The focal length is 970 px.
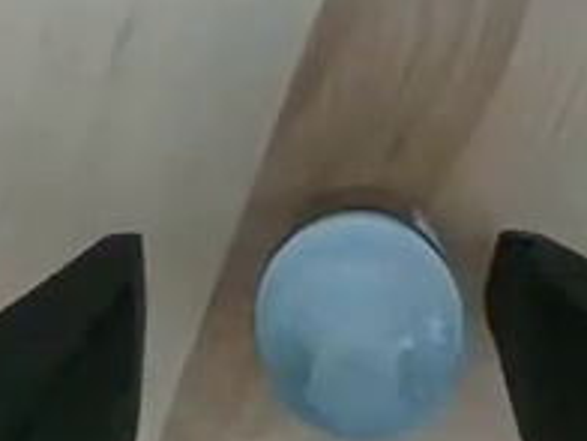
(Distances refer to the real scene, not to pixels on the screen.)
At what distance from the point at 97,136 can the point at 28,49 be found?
13 millimetres

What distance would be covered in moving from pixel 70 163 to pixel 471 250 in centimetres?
4.8

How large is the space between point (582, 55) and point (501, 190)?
1.8cm

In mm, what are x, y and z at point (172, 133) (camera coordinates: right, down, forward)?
(-14, -10, 114)

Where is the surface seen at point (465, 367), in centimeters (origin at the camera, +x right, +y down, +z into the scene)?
(2.0, 1.6, 11.5)

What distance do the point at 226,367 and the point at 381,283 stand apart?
1.17 inches

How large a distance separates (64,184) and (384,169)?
0.125ft

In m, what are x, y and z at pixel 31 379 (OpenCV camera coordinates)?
(-0.019, 0.011, 0.072)

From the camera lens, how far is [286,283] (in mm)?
99

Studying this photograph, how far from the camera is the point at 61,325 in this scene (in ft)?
0.270

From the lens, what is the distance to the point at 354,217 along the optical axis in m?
0.099

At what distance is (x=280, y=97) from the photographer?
0.113 meters

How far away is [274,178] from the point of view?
4.49 inches

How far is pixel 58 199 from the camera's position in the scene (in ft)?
0.382

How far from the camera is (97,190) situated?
0.380 ft

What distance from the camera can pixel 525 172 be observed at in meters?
0.112

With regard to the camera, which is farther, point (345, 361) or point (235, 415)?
point (235, 415)

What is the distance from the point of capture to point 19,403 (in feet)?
0.225
